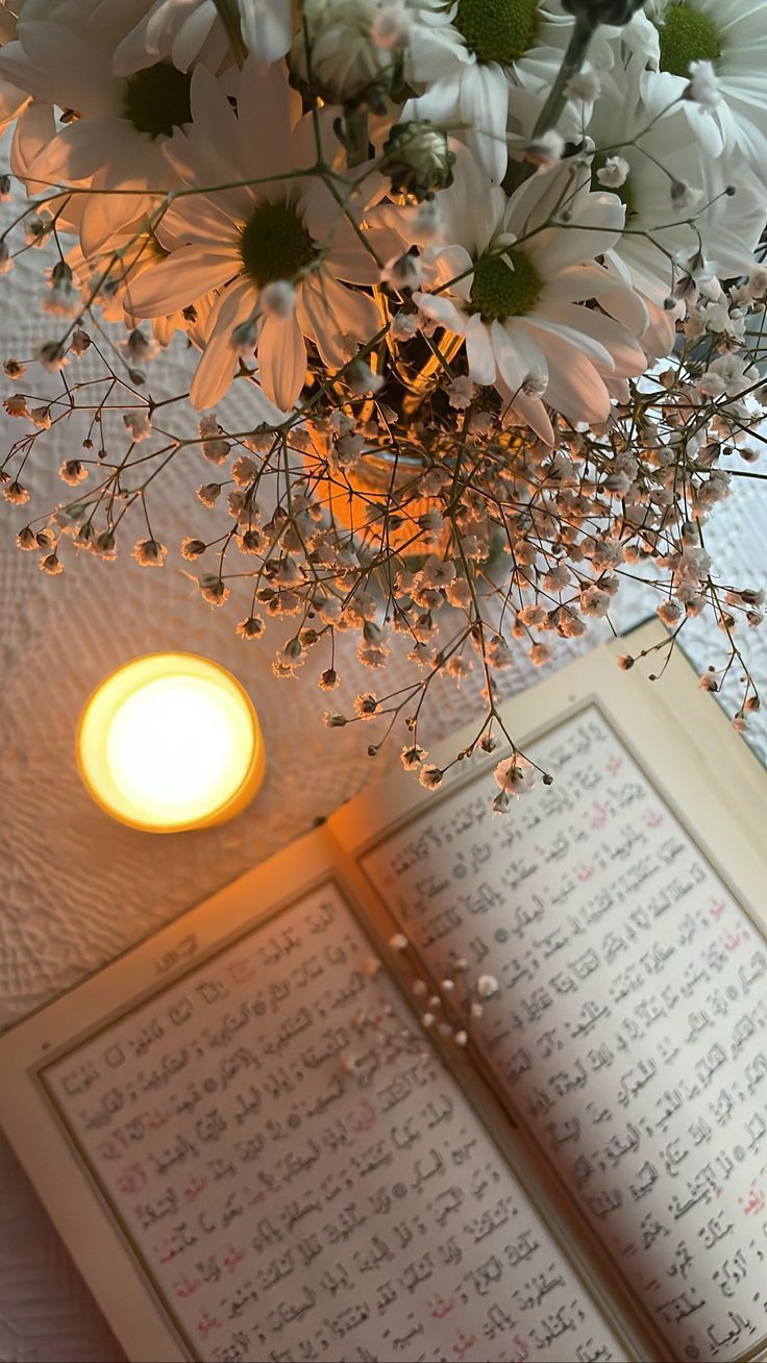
Along the camera's viewing axis, the green flower center at 274,244 is 22 centimetres out.
Along the camera's viewing axis, the green stem at 564,76 is 19 centimetres out.
Along the camera's viewing axis, the white petal at 221,346 is 23 centimetres out.
Along the camera's viewing axis, the white daisy at 257,240 is 22 centimetres out.
The width across the white daisy at 257,240 works out to 5 centimetres.
The green stem at 564,76 and the white daisy at 257,240 sit about 6 centimetres from each other.
